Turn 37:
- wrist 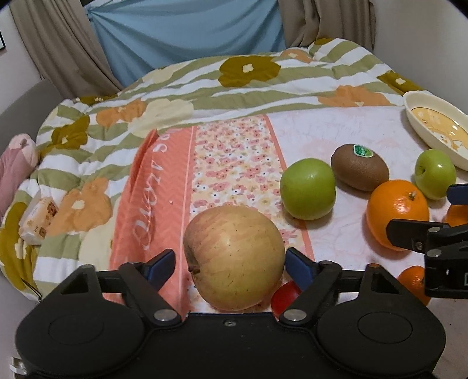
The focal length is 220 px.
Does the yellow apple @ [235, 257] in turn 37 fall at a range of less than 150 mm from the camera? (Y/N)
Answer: Y
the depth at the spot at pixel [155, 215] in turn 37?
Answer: 222 mm
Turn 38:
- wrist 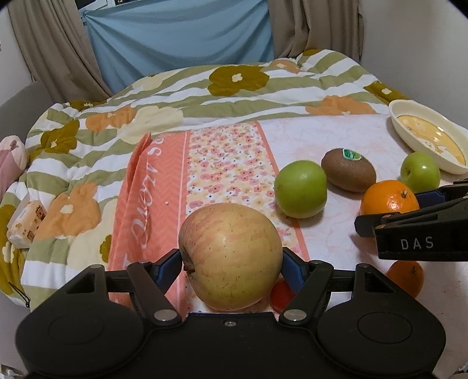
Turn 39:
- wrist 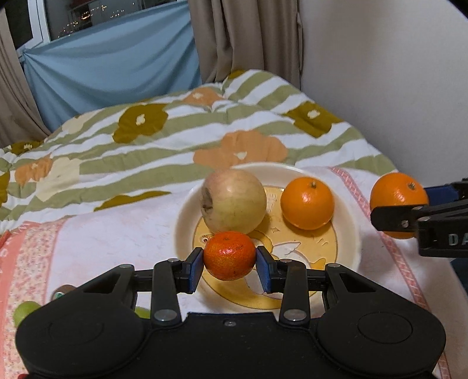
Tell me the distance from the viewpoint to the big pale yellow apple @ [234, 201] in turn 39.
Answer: 202 mm
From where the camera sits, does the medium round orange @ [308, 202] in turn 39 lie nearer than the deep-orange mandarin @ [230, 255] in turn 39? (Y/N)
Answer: N
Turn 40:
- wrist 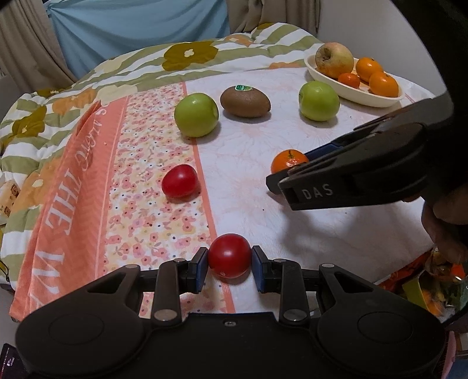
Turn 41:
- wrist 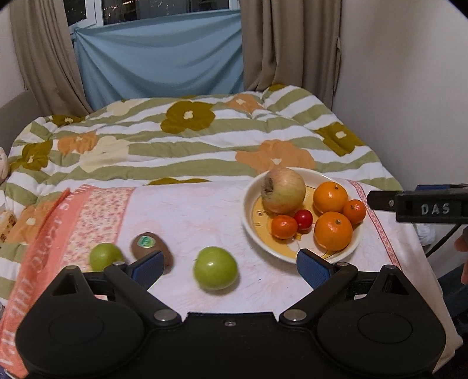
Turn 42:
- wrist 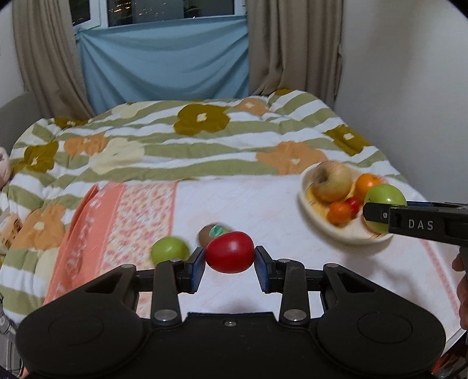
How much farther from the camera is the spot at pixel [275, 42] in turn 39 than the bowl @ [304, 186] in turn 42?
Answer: 727 mm
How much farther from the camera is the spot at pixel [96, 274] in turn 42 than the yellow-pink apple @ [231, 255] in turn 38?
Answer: 148 mm
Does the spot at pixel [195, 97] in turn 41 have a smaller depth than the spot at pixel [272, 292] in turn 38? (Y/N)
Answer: N
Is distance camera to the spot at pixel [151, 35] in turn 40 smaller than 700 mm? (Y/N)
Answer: N
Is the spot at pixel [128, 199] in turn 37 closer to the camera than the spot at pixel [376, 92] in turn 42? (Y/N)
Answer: Y
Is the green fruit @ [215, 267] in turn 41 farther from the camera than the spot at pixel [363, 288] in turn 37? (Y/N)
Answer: Y
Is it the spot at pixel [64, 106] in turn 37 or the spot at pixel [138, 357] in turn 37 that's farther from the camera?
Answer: The spot at pixel [64, 106] in turn 37
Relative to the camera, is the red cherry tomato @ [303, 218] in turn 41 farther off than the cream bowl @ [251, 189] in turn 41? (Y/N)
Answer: N
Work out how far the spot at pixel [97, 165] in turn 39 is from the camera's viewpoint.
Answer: 667 mm
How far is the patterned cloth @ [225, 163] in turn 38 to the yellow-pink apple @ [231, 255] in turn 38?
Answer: 179 mm
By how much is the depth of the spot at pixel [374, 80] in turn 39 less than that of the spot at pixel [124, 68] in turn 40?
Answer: 187 mm
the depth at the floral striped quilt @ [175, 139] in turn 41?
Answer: 861 mm
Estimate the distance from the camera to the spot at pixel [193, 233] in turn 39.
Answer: 244 mm
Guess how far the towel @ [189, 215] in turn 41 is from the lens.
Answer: 359 mm
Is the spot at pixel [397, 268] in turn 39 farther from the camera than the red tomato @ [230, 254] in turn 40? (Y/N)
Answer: Y
